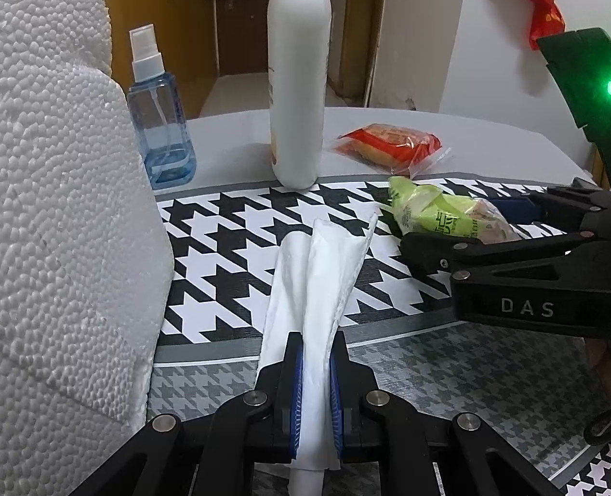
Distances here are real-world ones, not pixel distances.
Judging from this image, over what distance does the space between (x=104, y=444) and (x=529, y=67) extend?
1650 millimetres

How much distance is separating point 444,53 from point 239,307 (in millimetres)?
1308

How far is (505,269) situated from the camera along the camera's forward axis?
91mm

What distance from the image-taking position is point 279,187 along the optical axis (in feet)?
0.694

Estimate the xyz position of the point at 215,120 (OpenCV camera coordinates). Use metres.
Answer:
(-0.101, -0.143, 0.300)

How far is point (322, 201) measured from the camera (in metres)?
0.202

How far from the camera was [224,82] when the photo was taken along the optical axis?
112.59 inches

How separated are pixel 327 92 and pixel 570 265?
2.931 meters

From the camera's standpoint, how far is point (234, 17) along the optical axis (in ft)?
8.337

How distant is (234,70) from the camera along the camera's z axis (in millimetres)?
3050

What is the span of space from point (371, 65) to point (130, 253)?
2094 millimetres

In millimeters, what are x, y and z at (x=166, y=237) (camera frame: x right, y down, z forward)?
(-73, -6, 145)

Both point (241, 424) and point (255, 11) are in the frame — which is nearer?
point (241, 424)

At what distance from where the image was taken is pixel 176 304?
143mm

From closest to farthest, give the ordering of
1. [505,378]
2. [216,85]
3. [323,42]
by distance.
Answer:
1. [505,378]
2. [323,42]
3. [216,85]

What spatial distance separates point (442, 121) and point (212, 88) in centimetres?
302.4

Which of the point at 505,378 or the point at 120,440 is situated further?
the point at 505,378

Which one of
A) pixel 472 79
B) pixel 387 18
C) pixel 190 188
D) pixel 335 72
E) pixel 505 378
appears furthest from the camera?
pixel 335 72

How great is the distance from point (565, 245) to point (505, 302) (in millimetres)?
35

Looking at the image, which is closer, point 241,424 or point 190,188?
point 241,424

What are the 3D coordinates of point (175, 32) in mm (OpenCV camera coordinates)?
(-813, -1352, 1353)

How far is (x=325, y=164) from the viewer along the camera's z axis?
0.770 feet

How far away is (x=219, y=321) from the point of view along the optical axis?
13.8 centimetres
